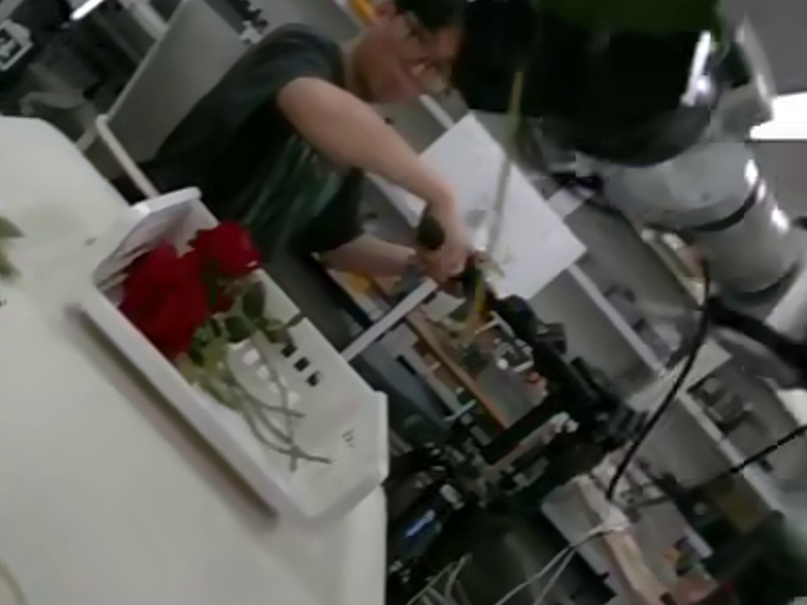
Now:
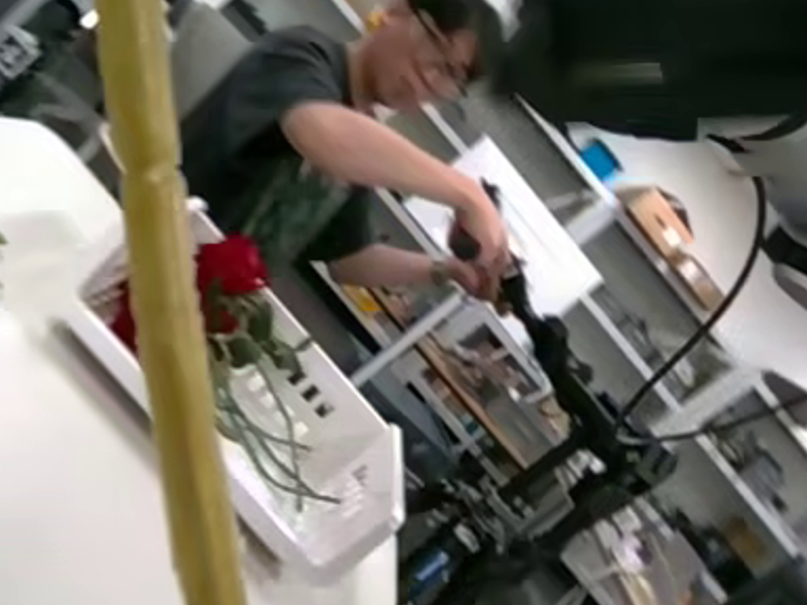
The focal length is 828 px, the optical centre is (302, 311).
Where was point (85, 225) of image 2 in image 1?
[89, 216]
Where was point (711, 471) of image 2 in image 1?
[697, 433]
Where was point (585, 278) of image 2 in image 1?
[569, 250]
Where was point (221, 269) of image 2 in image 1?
[218, 253]
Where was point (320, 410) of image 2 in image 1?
[311, 380]
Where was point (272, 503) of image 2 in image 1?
[267, 461]
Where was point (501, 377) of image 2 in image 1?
[488, 347]
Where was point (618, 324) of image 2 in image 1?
[606, 293]
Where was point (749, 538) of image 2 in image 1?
[734, 498]
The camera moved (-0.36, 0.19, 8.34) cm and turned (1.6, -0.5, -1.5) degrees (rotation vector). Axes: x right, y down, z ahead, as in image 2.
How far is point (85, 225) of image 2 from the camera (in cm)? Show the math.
Same point in image 1: (89, 216)
Lens distortion: small
Without the rotation = (89, 216) rotated by (-1.6, 0.5, 1.5) degrees = (100, 234)
Disparity in x = 100 - 85 = 15 px
Pixels from centre = 100 - 302 = -202 px
Depth = (focal length * move right - pixels from centre * move ahead) / disparity = (828 * (-0.36) - (-202) * 8.34) / 15 = (-298.08 - (-1684.68)) / 15 = 1386.6 / 15 = 92.4 cm
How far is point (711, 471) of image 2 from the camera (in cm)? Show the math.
Same point in image 1: (697, 433)
Lens distortion: small
Without the rotation = (697, 433) rotated by (-1.6, 0.5, 1.5) degrees = (704, 468)
Disparity in x = 704 - 711 = -7 px, too small to triangulate
Estimated depth ≈ 515.8 cm
